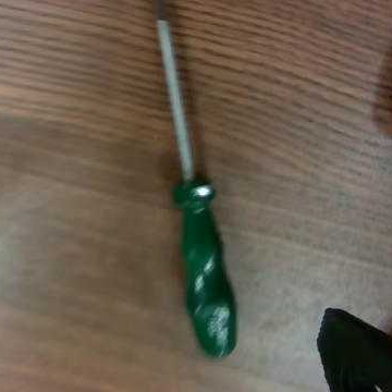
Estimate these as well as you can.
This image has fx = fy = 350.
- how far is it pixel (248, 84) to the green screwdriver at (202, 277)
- Roughly 70 mm.
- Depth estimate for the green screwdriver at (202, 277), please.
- Roughly 130 mm.
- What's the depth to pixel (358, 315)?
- Roughly 157 mm.
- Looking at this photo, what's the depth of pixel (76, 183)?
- Roughly 131 mm.
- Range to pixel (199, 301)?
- Roughly 132 mm.
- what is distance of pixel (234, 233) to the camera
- Roughly 142 mm.
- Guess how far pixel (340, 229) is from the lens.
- Roughly 144 mm.
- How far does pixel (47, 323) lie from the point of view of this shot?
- Roughly 150 mm.
